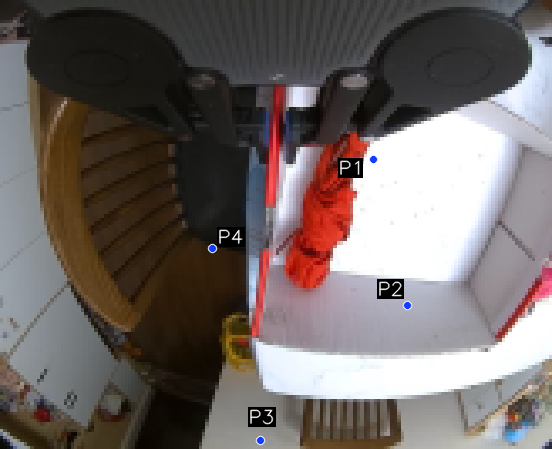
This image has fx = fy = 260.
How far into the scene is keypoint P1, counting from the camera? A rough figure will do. Depth: 22 centimetres.
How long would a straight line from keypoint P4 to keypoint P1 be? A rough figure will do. ~109 centimetres
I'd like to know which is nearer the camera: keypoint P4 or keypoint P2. Keypoint P2 is closer.
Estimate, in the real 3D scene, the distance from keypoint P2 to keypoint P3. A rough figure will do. Estimated: 110 centimetres.
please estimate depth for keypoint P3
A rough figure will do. 83 centimetres, roughly.
